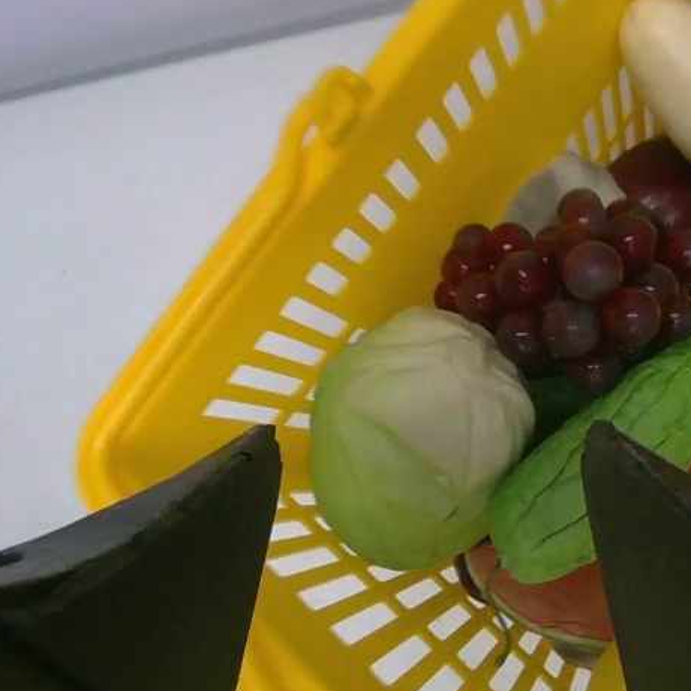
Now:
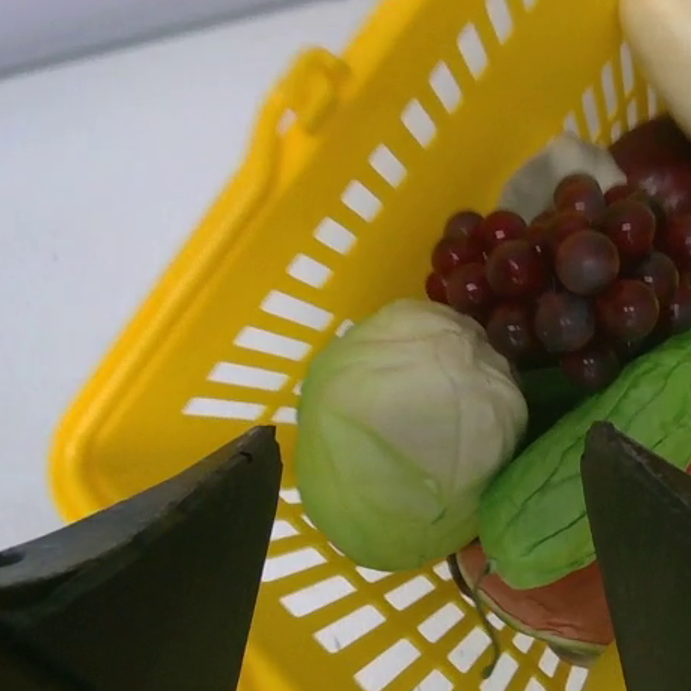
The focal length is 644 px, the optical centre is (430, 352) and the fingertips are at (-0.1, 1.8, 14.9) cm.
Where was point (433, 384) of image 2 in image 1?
[445, 385]
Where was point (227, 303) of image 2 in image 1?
[249, 308]
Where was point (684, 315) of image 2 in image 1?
[683, 324]
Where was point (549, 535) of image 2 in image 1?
[557, 531]
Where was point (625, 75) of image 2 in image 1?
[624, 99]
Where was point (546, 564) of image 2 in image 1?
[554, 558]
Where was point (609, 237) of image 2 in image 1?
[613, 247]
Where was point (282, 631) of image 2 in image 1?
[300, 623]
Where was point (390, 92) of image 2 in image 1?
[407, 110]
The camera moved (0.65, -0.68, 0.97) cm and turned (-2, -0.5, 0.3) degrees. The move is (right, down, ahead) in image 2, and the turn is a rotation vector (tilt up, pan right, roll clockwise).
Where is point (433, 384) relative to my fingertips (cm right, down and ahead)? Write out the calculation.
Same point in image 1: (445, 385)
Lens distortion: small
Without the rotation = (445, 385) rotated by (2, 0.5, -0.3) degrees = (451, 362)
Shift in y = 362 - 384 = -22 px
Pixels from centre = 362 - 352 = 10 px
Depth = (focal length × move down - pixels from centre × move ahead) / shift = (644 × (-0.68) - 10 × 0.97) / (-22) = (-437.92 - 9.7) / (-22) = -447.62 / (-22) = 20.3 cm
Right of the camera = (x - centre x) × depth / focal length = (433 - 430) × 20.3 / 644 = 0.1 cm
Down from the camera = (y - centre y) × depth / focal length = (384 - 352) × 20.3 / 644 = 1.0 cm
From the fingertips = (right, down, depth) - fingertips = (0.1, 1.0, 20.3) - (-0.1, 1.8, 14.9) = (0.2, -0.8, 5.4) cm
Would closing now pinch that exact spot? no
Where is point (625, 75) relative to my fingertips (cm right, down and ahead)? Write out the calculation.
Same point in image 1: (624, 99)
Lens distortion: small
Without the rotation = (624, 99) rotated by (2, 0.5, -0.3) degrees = (632, 71)
Shift in x = 632 - 625 = 7 px, too small to triangulate
Estimated depth ≈ 31.1 cm
Right of the camera = (x - centre x) × depth / focal length = (625 - 430) × 31.1 / 644 = 9.4 cm
Down from the camera = (y - centre y) × depth / focal length = (75 - 352) × 31.1 / 644 = -13.4 cm
From the fingertips = (right, down, depth) - fingertips = (9.4, -13.4, 31.1) - (-0.1, 1.8, 14.9) = (9.5, -15.2, 16.2) cm
Would closing now pinch that exact spot? no
